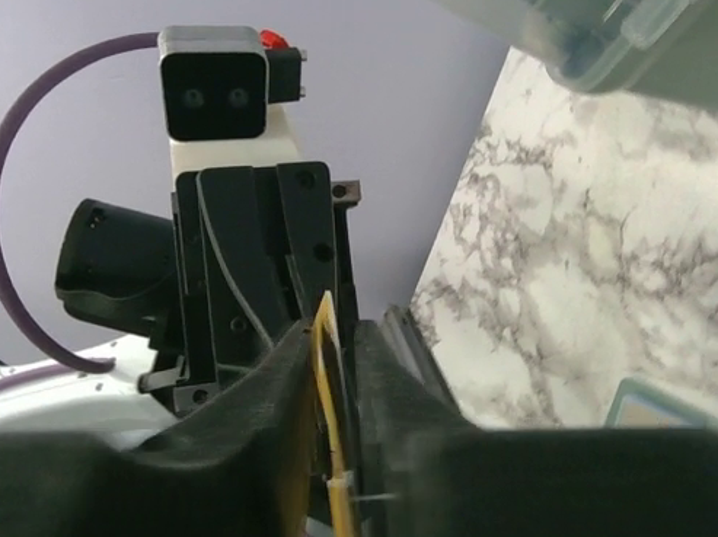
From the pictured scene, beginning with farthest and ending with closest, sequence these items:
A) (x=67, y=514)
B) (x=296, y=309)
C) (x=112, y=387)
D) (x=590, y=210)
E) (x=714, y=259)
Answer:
(x=590, y=210)
(x=112, y=387)
(x=714, y=259)
(x=296, y=309)
(x=67, y=514)

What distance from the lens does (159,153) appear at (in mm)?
647

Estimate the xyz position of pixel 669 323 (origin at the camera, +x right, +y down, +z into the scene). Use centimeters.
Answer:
(17.0, 3.0, 31.2)

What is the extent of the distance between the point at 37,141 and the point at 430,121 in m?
0.45

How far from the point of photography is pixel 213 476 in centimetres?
6.5

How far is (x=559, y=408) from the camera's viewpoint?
1.259 feet

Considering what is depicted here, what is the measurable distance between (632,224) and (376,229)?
1.288ft

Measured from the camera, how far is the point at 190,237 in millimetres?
223

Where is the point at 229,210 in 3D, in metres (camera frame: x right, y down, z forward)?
(-0.048, -0.022, 0.212)

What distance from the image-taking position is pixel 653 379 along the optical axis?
0.31m

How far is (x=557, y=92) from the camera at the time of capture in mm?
488

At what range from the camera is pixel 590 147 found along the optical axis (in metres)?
0.42

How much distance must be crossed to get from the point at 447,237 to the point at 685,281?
34.8 centimetres

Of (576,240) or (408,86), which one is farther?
(408,86)

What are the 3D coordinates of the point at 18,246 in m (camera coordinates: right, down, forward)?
(-0.407, -0.026, 0.675)

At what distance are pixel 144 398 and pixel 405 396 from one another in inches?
11.92

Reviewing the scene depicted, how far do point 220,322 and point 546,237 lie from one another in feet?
1.02

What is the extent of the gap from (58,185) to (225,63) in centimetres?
51.8

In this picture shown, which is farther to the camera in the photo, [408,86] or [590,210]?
[408,86]

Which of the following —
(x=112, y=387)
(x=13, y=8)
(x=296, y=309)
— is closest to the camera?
(x=296, y=309)

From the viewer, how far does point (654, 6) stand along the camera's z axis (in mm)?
207

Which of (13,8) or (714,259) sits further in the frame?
(13,8)

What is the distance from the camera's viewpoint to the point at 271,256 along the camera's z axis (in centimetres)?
20.7
